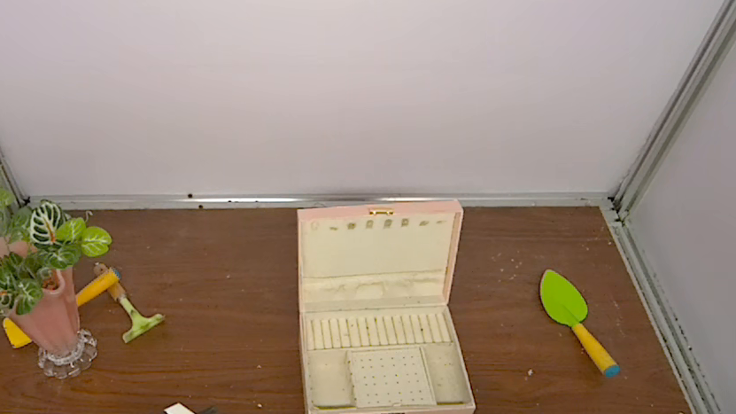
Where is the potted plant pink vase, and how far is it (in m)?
(23, 272), 0.874 m
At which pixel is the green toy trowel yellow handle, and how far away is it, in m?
(561, 300), 1.091 m
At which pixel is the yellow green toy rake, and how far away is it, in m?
(140, 324), 1.053 m
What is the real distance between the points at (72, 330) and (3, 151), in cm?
44.5
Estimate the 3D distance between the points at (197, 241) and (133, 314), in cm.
19.9
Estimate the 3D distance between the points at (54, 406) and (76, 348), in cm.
9.2
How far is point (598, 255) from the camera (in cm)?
116.2
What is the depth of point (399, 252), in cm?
92.6
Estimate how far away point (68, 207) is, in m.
1.278
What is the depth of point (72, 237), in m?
0.811
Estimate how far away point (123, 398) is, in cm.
98.3
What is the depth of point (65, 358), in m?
0.992
